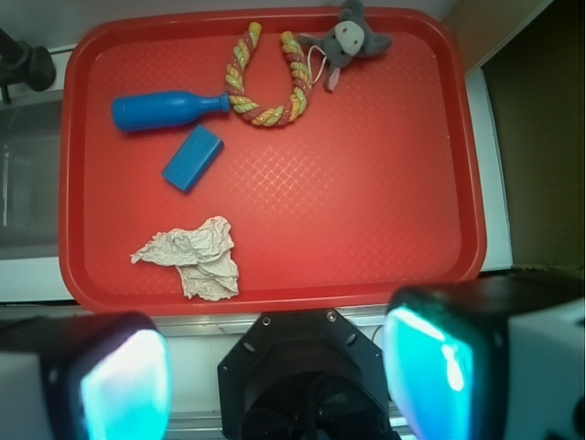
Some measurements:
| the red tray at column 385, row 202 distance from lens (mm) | 277 |
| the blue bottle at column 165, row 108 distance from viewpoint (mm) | 259 |
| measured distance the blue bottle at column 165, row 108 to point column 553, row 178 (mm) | 335 |
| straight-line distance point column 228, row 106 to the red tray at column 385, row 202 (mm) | 165 |
